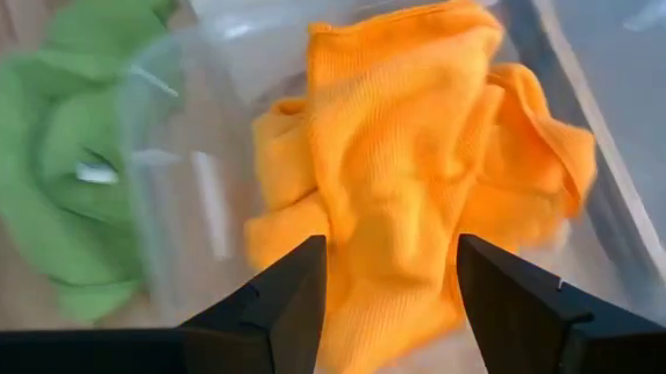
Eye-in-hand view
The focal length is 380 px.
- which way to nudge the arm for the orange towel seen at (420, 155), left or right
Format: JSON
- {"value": "right"}
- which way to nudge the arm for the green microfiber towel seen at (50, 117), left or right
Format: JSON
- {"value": "left"}
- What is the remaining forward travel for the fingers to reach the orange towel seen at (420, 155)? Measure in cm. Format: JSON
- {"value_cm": 8}
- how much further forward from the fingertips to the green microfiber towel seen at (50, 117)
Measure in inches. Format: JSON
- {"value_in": 7}
